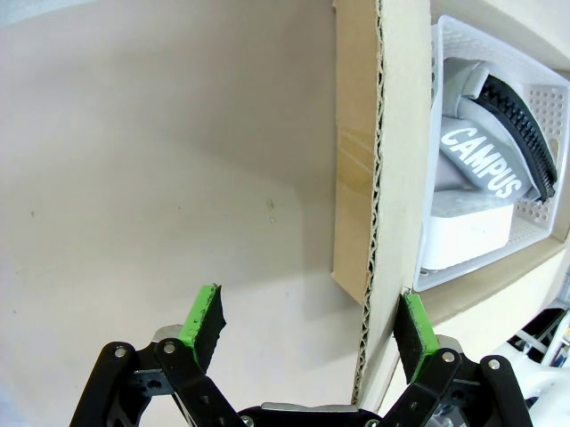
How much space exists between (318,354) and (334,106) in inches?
10.38

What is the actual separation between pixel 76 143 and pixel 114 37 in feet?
0.260

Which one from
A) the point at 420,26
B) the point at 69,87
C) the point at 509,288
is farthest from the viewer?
the point at 509,288

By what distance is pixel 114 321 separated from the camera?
24.3cm

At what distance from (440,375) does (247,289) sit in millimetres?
212

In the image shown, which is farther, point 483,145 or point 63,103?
point 483,145

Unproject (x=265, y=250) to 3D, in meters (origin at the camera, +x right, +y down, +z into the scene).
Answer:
(-0.017, 0.027, 0.275)

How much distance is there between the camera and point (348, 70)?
0.741ft

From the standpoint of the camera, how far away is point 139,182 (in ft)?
0.716

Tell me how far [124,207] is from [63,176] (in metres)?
0.053

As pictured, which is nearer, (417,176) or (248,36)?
(417,176)

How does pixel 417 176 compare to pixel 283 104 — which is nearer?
pixel 417 176

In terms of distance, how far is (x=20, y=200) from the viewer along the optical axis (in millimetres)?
184

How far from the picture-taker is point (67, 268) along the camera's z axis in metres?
0.214

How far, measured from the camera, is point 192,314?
0.406ft

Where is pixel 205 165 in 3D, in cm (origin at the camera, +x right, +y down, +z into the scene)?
(-5.9, -3.9, 23.3)

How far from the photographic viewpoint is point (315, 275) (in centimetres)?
30.4

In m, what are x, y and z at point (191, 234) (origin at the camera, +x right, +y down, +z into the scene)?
(-0.073, 0.013, 0.246)

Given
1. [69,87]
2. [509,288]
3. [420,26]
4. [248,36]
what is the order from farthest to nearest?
[509,288] → [248,36] → [69,87] → [420,26]

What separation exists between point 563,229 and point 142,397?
51.4cm

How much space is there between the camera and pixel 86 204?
207 mm

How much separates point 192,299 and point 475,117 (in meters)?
0.281

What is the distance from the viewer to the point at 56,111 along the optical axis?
6.99 inches
